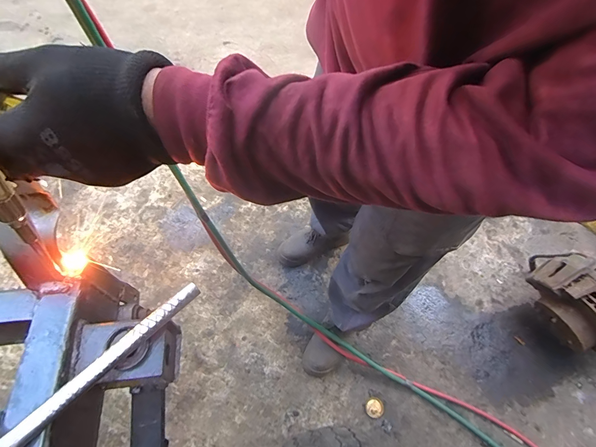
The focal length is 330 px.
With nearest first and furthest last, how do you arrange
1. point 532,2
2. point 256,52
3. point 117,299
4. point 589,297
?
point 532,2 < point 117,299 < point 589,297 < point 256,52

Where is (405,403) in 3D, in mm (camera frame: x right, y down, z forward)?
(326, 544, 993)

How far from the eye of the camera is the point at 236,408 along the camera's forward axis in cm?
97.3

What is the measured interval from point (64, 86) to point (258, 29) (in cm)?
199.8

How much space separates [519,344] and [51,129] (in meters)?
1.340

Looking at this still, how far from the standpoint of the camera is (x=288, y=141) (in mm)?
213

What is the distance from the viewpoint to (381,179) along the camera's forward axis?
0.685ft

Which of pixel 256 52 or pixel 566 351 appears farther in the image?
pixel 256 52

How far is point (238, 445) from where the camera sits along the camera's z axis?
927 millimetres

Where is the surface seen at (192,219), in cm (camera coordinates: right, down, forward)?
(-41.2, -1.5, 128.7)

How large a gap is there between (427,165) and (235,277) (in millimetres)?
1048

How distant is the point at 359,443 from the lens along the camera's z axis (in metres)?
0.535

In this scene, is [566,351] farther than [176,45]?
No

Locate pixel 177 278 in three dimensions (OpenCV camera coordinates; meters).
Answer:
(-0.427, 0.195, 1.167)

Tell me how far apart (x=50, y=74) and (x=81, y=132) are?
0.038m

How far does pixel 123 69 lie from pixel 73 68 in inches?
1.21

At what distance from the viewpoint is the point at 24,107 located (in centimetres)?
20.3

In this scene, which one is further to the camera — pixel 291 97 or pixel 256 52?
pixel 256 52

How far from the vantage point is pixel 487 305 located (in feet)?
3.755

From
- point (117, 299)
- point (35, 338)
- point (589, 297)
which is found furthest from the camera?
point (589, 297)

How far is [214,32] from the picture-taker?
6.251 ft

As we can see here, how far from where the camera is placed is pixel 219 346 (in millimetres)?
1056

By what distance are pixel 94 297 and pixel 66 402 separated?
0.492 feet
